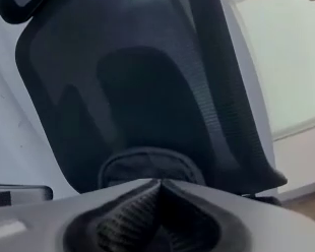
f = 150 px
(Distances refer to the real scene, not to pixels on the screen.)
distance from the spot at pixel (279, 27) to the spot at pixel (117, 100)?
0.706 m

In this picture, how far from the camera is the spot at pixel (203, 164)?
0.211 m

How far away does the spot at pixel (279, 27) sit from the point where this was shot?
0.449 m

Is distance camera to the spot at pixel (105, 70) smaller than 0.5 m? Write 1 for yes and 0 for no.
1

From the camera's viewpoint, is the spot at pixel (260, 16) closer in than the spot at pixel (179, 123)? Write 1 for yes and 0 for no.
0

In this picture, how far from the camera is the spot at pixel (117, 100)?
0.235 m

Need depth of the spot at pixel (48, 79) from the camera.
0.300 m

